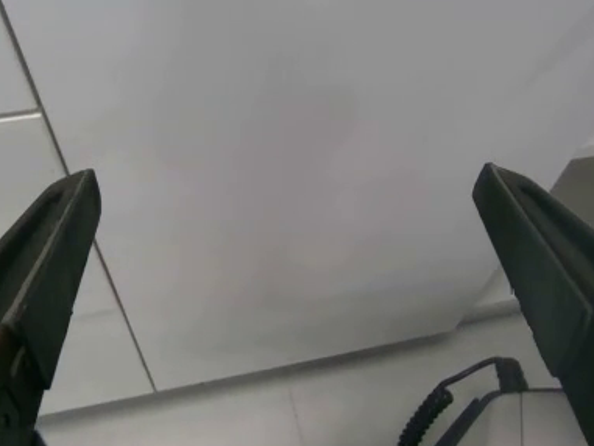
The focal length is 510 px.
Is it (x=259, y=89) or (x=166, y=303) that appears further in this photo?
(x=166, y=303)

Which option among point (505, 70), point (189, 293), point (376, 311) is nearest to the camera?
point (505, 70)

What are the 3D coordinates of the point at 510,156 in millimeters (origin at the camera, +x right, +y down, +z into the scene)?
(171, -53, 424)

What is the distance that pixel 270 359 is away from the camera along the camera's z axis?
0.631m

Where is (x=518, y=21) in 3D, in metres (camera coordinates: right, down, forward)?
(0.130, -0.119, 0.308)

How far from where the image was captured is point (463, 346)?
0.814 meters

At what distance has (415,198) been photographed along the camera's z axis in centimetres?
43.2

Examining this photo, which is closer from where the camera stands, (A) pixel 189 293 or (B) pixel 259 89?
(B) pixel 259 89

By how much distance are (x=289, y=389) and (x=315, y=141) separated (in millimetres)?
500

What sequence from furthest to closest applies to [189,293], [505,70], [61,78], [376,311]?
[376,311]
[189,293]
[505,70]
[61,78]

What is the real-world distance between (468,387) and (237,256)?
50.2 centimetres

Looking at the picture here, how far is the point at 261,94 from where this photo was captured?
295mm

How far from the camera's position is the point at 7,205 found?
30.6 cm

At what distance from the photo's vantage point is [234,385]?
2.422 feet

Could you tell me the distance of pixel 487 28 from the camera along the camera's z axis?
30.6cm

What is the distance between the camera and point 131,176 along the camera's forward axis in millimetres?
317

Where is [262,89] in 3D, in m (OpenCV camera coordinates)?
(-0.020, -0.077, 0.292)

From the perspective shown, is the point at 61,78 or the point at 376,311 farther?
the point at 376,311

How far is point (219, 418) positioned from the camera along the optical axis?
71.0 centimetres

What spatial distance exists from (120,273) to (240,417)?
0.394m

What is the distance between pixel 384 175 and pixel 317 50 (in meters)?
0.138
